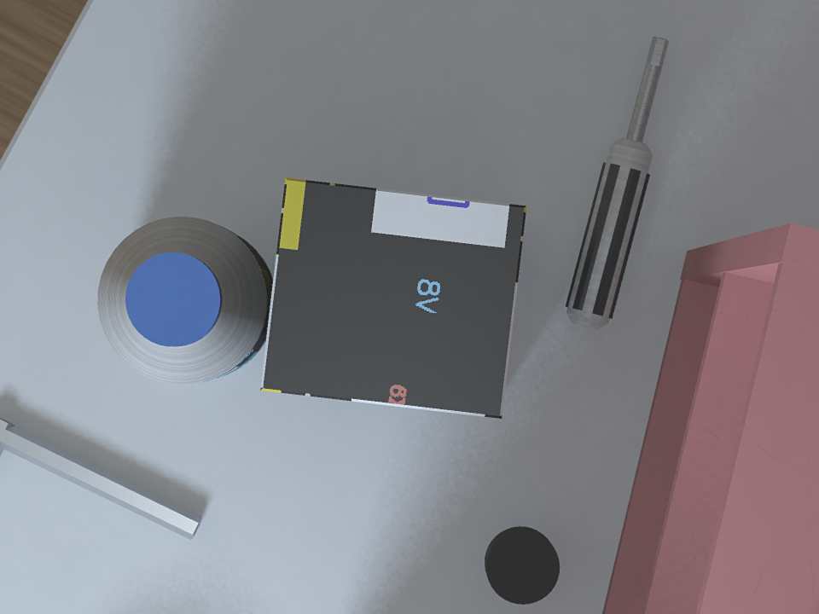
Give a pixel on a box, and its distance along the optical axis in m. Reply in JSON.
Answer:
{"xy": [393, 298], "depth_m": 1.071}

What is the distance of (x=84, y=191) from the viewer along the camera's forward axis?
1192 millimetres

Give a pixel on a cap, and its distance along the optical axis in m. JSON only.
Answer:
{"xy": [521, 565], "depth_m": 1.166}

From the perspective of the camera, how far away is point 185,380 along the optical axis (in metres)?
1.095

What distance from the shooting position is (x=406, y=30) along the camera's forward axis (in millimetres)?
1193

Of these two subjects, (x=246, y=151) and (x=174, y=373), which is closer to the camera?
(x=174, y=373)

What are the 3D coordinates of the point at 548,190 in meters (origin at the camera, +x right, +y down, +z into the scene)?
(0.050, -0.042, 1.192)

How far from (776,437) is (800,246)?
0.050 meters

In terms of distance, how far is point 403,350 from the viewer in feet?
3.515

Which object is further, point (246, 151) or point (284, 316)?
point (246, 151)

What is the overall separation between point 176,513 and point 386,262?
16.1cm

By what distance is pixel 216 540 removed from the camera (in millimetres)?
1192

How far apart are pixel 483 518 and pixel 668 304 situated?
10.1cm

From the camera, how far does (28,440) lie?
1184mm

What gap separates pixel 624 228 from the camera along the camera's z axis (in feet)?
3.860

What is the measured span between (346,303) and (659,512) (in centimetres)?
17.1

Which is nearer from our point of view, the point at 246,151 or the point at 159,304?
the point at 159,304

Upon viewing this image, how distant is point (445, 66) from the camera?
1.193m

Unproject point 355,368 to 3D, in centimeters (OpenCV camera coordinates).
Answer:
(-1.7, 2.0, 107.1)
